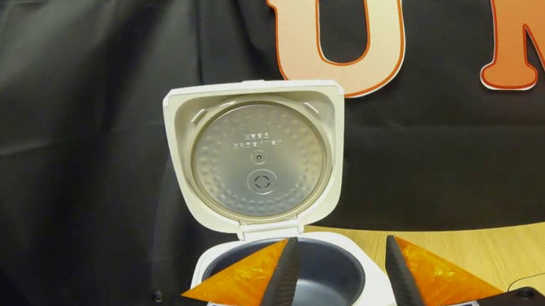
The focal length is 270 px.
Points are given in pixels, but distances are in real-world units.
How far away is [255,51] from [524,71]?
62.3 cm

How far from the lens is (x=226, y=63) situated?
2.286 ft

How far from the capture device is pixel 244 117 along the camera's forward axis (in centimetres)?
32.9

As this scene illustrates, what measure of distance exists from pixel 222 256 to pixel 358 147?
1.134ft

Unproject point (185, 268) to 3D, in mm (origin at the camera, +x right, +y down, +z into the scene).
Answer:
(-258, 357, 630)

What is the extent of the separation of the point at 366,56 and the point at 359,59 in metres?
0.02

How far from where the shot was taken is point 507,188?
0.34 meters

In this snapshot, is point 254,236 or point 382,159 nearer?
point 254,236

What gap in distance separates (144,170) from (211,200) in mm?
338

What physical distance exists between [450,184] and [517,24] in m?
0.38

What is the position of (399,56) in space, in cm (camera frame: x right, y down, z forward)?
(21.7, -19.4, 38.7)

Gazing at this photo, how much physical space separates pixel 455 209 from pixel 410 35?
40.8cm

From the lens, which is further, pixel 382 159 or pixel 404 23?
pixel 382 159

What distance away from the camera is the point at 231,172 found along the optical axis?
357 mm

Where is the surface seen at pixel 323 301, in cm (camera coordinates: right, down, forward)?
(6.1, 26.1, 33.6)

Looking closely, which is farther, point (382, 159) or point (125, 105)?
point (125, 105)

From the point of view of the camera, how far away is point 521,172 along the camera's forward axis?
315 millimetres

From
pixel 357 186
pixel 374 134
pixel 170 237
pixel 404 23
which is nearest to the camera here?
pixel 404 23

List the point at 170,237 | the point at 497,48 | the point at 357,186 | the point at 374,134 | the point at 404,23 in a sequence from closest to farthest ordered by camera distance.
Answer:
the point at 497,48 < the point at 404,23 < the point at 374,134 < the point at 357,186 < the point at 170,237

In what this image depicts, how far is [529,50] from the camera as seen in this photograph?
0.779 feet

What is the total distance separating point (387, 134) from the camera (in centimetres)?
45.6

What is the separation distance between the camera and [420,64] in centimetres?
37.4

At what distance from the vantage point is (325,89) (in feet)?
1.06
